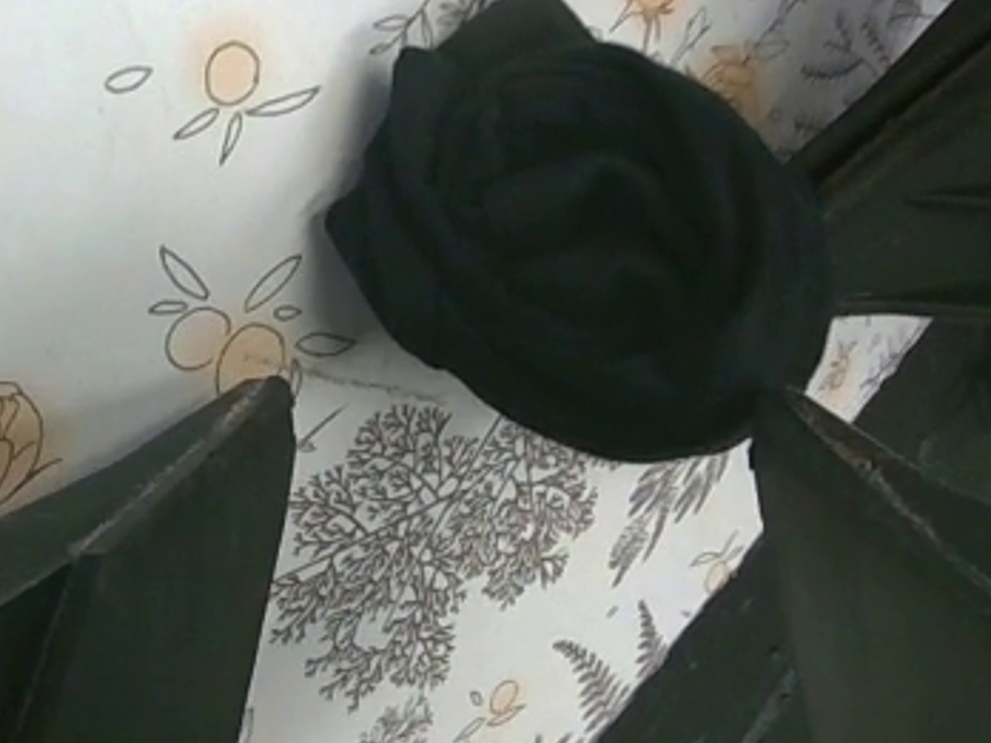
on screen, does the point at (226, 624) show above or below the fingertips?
below
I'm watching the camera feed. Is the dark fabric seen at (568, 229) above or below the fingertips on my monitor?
above
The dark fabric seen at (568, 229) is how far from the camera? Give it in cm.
16cm
